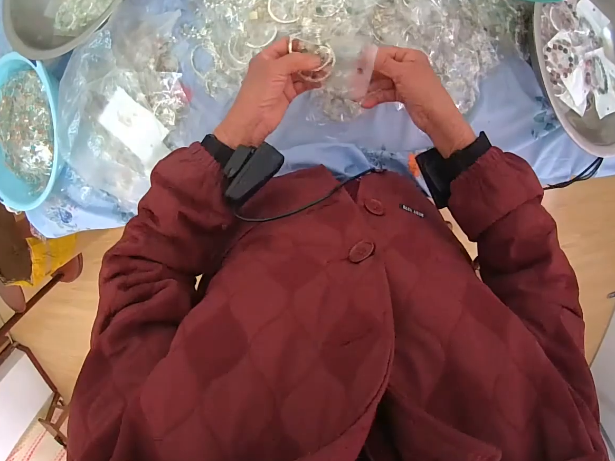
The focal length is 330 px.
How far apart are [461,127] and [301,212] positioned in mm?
186

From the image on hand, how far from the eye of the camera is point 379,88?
0.347 m

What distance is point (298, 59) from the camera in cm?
31.5

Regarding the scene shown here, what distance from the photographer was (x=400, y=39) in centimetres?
38.8

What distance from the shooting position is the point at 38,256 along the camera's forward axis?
783 millimetres

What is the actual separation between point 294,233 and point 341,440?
20.4cm

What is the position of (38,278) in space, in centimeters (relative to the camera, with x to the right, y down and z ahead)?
(-94.6, 18.3, 84.2)

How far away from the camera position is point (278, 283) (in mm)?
226

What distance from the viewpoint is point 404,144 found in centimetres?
49.7

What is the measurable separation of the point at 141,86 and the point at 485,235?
0.524 meters

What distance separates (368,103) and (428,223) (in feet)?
0.507

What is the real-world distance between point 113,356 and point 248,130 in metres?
0.251

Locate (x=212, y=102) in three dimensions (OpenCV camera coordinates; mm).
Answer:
(-152, -205, 475)

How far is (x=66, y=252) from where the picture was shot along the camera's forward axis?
92.7cm

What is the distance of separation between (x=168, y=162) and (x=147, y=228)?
7.2cm

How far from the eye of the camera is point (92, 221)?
58.6 cm

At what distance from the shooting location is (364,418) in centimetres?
11.4

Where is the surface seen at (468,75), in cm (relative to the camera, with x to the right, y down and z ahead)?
(25.6, -23.9, 41.9)
